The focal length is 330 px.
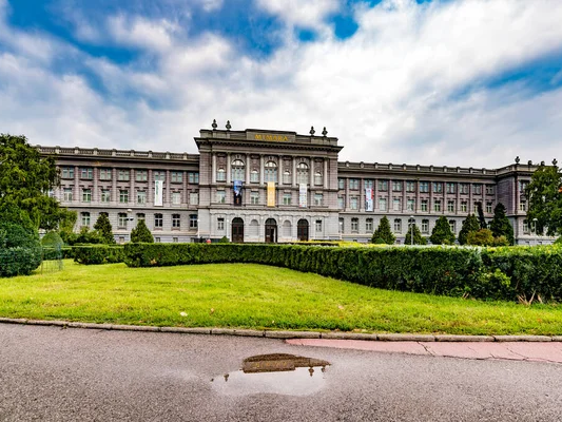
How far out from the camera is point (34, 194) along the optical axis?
26539mm

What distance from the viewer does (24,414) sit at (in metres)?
3.93

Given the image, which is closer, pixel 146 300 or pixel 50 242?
pixel 146 300

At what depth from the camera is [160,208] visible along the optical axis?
184 ft

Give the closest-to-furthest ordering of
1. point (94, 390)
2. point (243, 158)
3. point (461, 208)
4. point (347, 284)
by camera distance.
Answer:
point (94, 390)
point (347, 284)
point (243, 158)
point (461, 208)

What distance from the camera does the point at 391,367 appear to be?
17.2ft

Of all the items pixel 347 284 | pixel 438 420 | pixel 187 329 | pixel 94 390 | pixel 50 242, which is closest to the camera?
pixel 438 420

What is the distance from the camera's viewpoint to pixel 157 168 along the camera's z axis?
5660 cm

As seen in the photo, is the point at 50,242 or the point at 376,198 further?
the point at 376,198

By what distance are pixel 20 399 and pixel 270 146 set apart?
51747 mm

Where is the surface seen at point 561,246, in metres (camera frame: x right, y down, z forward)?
(9.83, 1.24, 11.24)

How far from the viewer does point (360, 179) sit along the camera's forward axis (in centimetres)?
6319

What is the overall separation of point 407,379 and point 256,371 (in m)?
2.26

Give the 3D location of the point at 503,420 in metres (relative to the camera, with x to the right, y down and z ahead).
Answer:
(2.57, 2.42, 3.73)

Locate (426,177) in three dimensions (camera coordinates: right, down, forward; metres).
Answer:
(28.89, -6.59, 64.58)

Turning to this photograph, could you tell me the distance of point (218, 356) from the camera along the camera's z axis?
5826 millimetres

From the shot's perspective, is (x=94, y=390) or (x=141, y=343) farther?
(x=141, y=343)

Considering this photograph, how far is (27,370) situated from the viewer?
17.2 feet

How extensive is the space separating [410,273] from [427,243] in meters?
50.9

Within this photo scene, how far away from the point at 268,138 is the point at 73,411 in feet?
172

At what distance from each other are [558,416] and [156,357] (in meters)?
5.76

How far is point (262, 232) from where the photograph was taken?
2104 inches

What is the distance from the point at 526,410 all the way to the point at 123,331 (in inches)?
283
